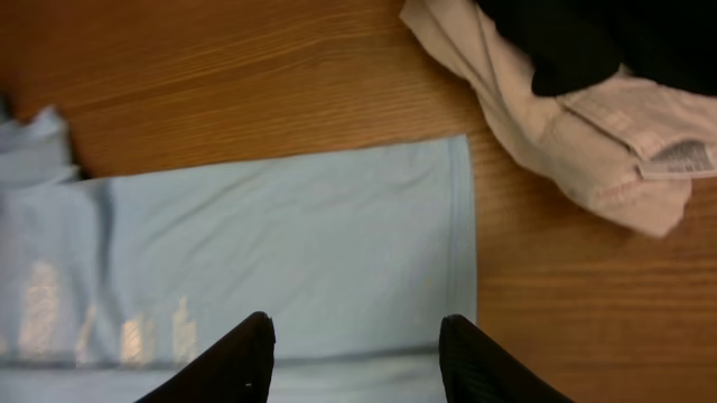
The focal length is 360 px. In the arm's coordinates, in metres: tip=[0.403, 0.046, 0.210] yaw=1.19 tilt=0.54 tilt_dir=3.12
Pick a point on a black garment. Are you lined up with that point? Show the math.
Black garment: at (578, 35)
Going straight down, the gripper lands at: (409, 260)
Offset right in the image ~ 0.091 m
Offset up in the image ~ 0.122 m
Image right, in the arm's axes = (cos(yaw), sin(yaw)) = (cos(1.19), sin(1.19)) = (0.372, 0.928)
Image up, in the arm's axes = (-sin(yaw), cos(yaw)) = (-0.928, 0.372)
Move = offset right * image right + offset up * image up = 0.091 * (0.372, 0.928) + 0.122 * (-0.928, 0.372) = (-0.079, 0.130) m
Target = tip + move = (0.403, 0.046) + (-0.079, 0.130) = (0.324, 0.176) m
Length of the move = sqrt((-0.079)**2 + 0.130**2) = 0.152 m
Lined up (within 0.02 m)? 0.152 >= 0.02, so no
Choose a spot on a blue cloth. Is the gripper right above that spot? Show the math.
Blue cloth: at (322, 240)
Going straight down, the gripper lands at: (409, 260)
Offset right in the image ~ -0.078 m
Offset up in the image ~ 0.016 m
Image right, in the arm's axes = (cos(yaw), sin(yaw)) = (cos(1.19), sin(1.19)) = (0.372, 0.928)
Image up, in the arm's axes = (-sin(yaw), cos(yaw)) = (-0.928, 0.372)
Move = offset right * image right + offset up * image up = -0.078 * (0.372, 0.928) + 0.016 * (-0.928, 0.372) = (-0.044, -0.066) m
Target = tip + move = (0.403, 0.046) + (-0.044, -0.066) = (0.359, -0.020) m
Length of the move = sqrt((-0.044)**2 + (-0.066)**2) = 0.079 m
Lined up (within 0.02 m)? 0.079 >= 0.02, so no
